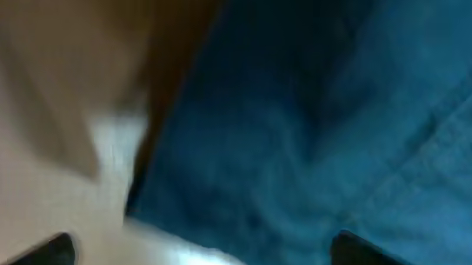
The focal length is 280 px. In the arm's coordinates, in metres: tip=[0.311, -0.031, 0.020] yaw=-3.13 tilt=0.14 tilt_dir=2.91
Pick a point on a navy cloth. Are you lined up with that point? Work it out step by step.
Navy cloth: pixel (315, 129)
Spot straight below the gripper: (192, 191)
Error right in the image ≈ 0.050 m
Error up in the image ≈ 0.026 m
Image right, in the arm's axes = (cos(yaw), sin(yaw)) = (cos(-3.13), sin(-3.13)) = (-1.000, -0.012)
Image up, in the arm's axes = (-sin(yaw), cos(yaw)) = (0.012, -1.000)
Move = error right × image right + error up × image up = 0.050 × (-1.000, -0.012) + 0.026 × (0.012, -1.000) = (-0.050, -0.027) m
Goal = tip + move = (0.311, -0.031) + (-0.050, -0.027) = (0.261, -0.058) m
Length of the move = √((-0.050)² + (-0.027)²) = 0.057 m
Lined up (within 0.02 m)? 0.057 ≥ 0.02, so no
